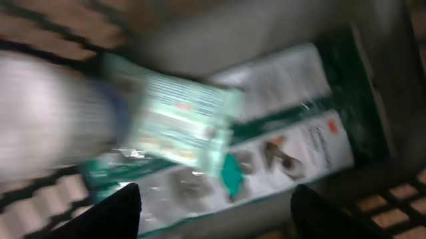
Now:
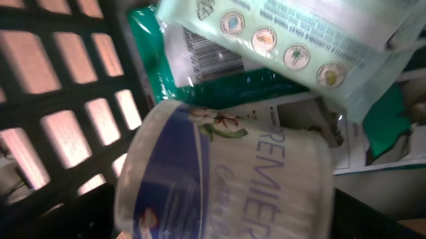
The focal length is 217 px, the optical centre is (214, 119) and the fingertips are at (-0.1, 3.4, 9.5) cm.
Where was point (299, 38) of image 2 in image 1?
[167, 138]
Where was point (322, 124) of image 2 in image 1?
[196, 181]
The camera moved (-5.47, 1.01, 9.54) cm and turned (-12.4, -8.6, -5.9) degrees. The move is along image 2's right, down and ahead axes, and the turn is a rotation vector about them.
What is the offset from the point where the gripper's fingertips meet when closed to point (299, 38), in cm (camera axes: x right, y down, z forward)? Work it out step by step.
In image 1: (167, 138)
Lens distortion: small
Corrected for the turn = (167, 138) rotated by (12.4, 8.6, 5.9) degrees = (201, 88)
Parallax in x = 201 - 299 = -98 px
Pixels from centre = 201 - 214 = -13 px
Depth = (focal length × move right - pixels from centre × move ahead) / parallax = (217 × (-5.47) - (-13) × 9.54) / (-98) = (-1186.99 - (-124.02)) / (-98) = -1062.97 / (-98) = 10.8 cm
Right of the camera = (x - centre x) × depth / focal length = (299 - 214) × 10.8 / 217 = 4.2 cm
Down from the camera = (y - centre y) × depth / focal length = (38 - 119) × 10.8 / 217 = -4.0 cm
Offset = (right, down, depth) - fingertips = (4.2, -4.0, 10.8) - (-0.1, 3.4, 9.5) = (4.3, -7.4, 1.3) cm
Between the fingers? no
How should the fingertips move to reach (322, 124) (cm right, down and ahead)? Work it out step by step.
In image 1: (196, 181)
Lens distortion: small
Corrected for the turn = (196, 181) rotated by (12.4, 8.6, 5.9) degrees = (225, 132)
Parallax in x = 225 - 322 = -97 px
Pixels from centre = 225 - 214 = 11 px
Depth = (focal length × move right - pixels from centre × move ahead) / parallax = (217 × (-5.47) - 11 × 9.54) / (-97) = (-1186.99 - 104.94) / (-97) = -1291.93 / (-97) = 13.3 cm
Right of the camera = (x - centre x) × depth / focal length = (322 - 214) × 13.3 / 217 = 6.6 cm
Down from the camera = (y - centre y) × depth / focal length = (124 - 119) × 13.3 / 217 = 0.3 cm
Offset = (right, down, depth) - fingertips = (6.6, 0.3, 13.3) - (-0.1, 3.4, 9.5) = (6.7, -3.1, 3.8) cm
Between the fingers? no
